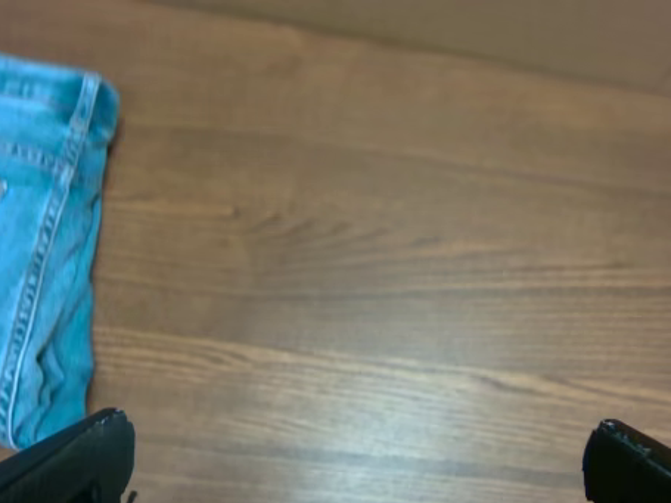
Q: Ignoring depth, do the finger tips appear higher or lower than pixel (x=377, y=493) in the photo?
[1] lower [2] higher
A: [2]
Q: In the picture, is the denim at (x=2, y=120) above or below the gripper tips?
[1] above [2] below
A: [1]
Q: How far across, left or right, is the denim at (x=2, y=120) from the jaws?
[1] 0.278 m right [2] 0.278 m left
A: [2]
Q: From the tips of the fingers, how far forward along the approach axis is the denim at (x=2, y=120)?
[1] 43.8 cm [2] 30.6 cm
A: [2]
